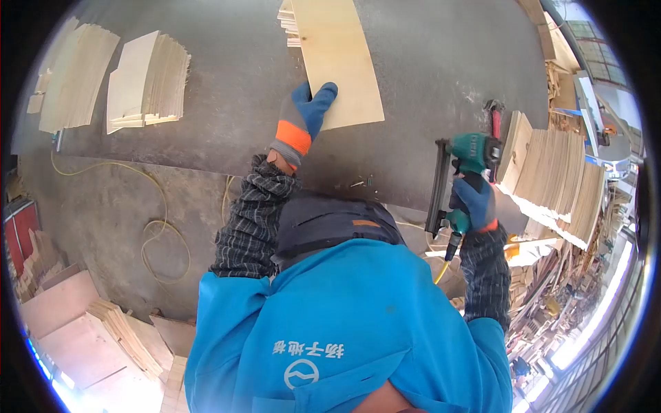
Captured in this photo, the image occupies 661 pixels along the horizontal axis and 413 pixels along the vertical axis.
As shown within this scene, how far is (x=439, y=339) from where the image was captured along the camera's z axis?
0.21 meters

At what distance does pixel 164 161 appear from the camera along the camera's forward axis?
47.5 centimetres

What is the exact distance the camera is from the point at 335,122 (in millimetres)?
339

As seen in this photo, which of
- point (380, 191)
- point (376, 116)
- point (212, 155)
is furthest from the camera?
point (380, 191)

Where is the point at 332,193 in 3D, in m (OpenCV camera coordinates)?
(0.001, -0.050, 0.595)

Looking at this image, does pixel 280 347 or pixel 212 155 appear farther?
pixel 212 155

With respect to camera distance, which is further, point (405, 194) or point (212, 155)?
point (405, 194)

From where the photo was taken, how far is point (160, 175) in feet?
3.79

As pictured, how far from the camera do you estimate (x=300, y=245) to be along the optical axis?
0.42 m

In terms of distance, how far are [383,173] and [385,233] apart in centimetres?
22.0

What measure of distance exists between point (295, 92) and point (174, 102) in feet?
1.13

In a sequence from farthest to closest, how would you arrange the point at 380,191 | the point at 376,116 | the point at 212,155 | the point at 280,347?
the point at 380,191 > the point at 212,155 > the point at 376,116 > the point at 280,347

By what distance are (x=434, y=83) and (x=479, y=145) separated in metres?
0.36

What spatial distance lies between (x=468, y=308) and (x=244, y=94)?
734 mm

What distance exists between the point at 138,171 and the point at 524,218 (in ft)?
8.51

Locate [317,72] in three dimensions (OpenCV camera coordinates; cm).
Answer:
(-2.4, -23.2, 29.9)

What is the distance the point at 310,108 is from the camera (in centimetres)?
29.2

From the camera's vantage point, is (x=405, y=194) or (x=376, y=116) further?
(x=405, y=194)

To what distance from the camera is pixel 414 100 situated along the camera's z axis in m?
0.52

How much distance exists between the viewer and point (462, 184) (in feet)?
1.11

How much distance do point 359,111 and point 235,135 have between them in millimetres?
333

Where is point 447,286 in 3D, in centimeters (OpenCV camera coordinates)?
(121.4, 78.9, 188.4)

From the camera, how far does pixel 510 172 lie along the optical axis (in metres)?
0.60
